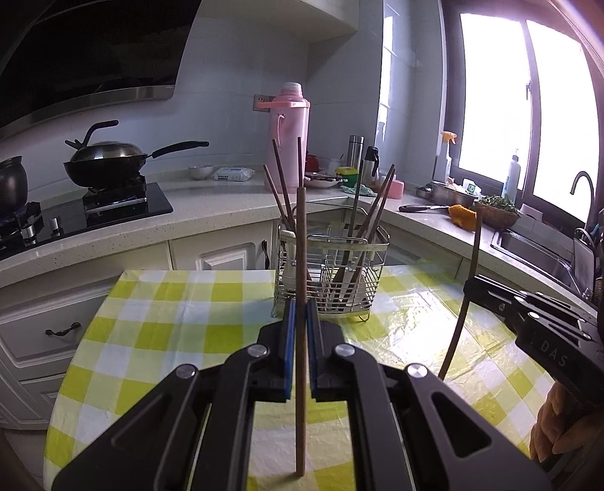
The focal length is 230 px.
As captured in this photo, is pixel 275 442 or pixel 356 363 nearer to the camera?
pixel 356 363

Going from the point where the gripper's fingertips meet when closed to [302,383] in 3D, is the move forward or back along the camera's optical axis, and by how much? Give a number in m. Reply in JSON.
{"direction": "back", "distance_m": 0.026}

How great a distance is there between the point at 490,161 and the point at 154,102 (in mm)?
1682

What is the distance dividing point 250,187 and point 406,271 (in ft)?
1.920

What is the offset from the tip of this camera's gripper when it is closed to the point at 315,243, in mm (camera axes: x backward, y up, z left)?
(-161, 41, -19)

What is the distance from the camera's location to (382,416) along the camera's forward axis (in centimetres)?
4.8

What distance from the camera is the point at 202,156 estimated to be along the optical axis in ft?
3.188

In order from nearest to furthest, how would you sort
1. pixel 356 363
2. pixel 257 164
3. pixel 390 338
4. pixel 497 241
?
1. pixel 356 363
2. pixel 390 338
3. pixel 497 241
4. pixel 257 164

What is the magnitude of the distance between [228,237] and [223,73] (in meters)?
0.860

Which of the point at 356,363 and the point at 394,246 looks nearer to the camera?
the point at 356,363

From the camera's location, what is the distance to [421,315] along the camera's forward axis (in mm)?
392

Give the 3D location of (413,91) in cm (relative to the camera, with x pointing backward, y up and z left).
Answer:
(-95.7, 85.8, -61.6)

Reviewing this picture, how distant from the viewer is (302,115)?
2.110 feet

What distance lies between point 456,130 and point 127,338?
5.105 feet

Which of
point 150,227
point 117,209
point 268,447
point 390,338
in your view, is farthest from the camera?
point 117,209

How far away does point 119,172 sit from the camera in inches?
19.11

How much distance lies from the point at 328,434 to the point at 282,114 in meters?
0.744

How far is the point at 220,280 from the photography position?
0.444m

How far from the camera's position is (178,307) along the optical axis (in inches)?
13.95

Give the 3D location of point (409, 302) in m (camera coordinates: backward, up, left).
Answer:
(-0.429, -0.111, -0.221)

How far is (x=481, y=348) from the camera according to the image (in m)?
0.300

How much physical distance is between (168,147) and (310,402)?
707mm

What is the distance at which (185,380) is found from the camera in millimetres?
61

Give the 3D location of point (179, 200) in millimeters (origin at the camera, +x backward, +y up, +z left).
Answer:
(-602, 139, 352)

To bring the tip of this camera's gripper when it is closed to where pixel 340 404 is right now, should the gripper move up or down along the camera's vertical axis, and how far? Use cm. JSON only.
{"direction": "down", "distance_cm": 15.2}

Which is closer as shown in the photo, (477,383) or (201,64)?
(477,383)

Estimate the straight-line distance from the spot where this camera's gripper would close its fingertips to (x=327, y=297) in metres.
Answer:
0.232
